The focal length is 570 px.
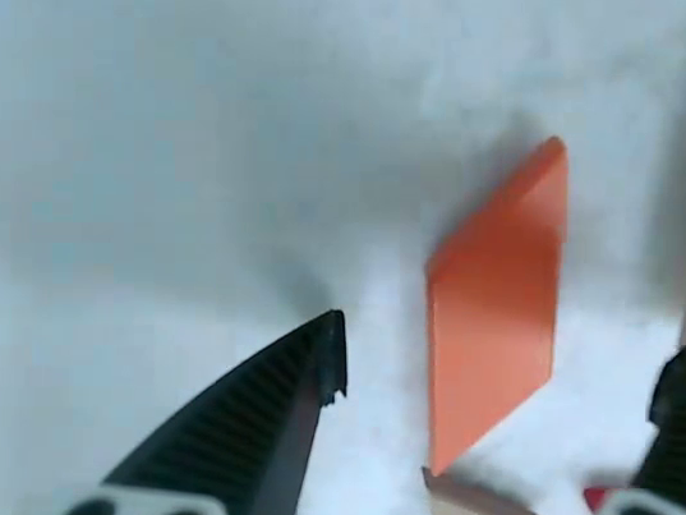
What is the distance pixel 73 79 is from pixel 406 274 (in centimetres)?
7.2

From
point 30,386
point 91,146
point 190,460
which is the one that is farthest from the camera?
point 30,386

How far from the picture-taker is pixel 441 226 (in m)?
0.113

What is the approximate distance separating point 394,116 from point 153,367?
7.4cm

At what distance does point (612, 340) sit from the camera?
0.411ft

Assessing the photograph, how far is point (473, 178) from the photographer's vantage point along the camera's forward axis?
110 millimetres

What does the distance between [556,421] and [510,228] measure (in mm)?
55

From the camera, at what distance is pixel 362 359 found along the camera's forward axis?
12.7 centimetres

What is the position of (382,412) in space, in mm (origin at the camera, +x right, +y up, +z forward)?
(9, -35, 132)

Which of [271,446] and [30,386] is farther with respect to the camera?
[30,386]

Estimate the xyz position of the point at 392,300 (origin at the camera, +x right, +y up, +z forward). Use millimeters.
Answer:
(10, -9, 121)

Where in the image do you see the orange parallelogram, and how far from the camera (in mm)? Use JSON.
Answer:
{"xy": [493, 307], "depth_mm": 114}

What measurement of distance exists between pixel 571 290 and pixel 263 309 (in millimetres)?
65

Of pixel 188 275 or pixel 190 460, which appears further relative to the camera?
pixel 188 275

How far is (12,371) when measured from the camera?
128 millimetres

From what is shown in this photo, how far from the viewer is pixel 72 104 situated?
4.17 inches

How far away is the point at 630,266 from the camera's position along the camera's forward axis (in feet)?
0.384

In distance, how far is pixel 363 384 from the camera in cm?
12.9
